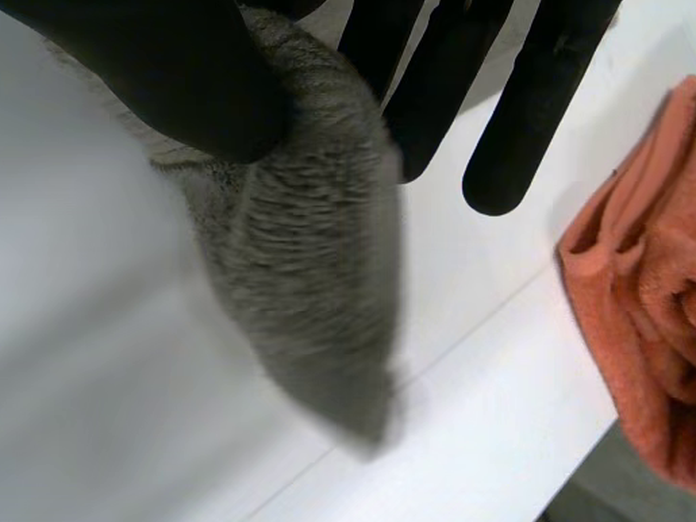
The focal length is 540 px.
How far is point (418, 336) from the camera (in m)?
0.258
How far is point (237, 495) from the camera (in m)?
0.208
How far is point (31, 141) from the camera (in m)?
0.174
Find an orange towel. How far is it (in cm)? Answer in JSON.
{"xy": [665, 253], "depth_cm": 29.4}
